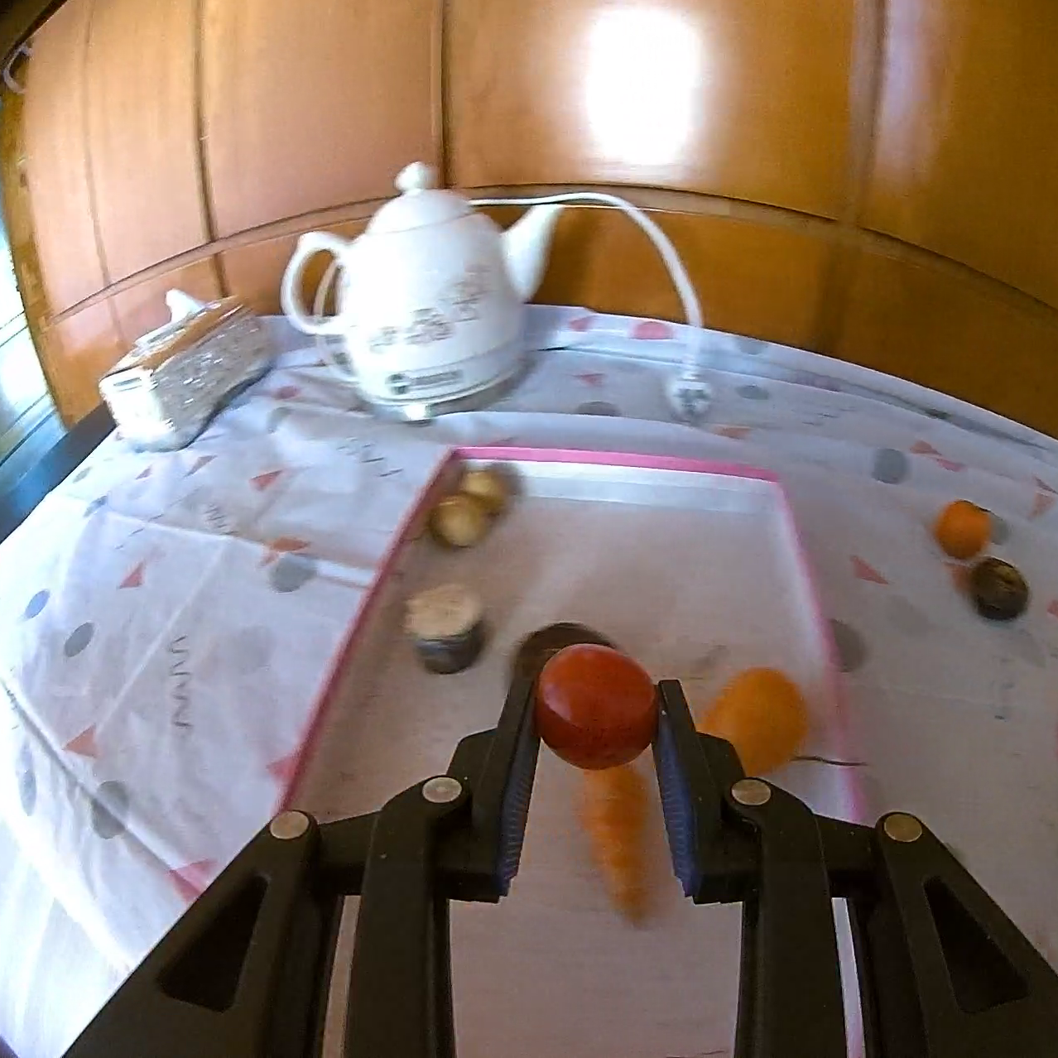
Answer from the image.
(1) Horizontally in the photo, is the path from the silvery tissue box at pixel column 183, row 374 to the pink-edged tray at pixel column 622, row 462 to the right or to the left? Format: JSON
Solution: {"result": "right"}
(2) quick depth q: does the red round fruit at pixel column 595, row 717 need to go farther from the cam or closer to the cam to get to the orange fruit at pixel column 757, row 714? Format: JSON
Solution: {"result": "farther"}
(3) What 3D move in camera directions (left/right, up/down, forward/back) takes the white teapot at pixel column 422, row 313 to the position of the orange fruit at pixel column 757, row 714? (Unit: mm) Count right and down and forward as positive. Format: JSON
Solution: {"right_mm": 171, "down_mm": 220, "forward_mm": -154}
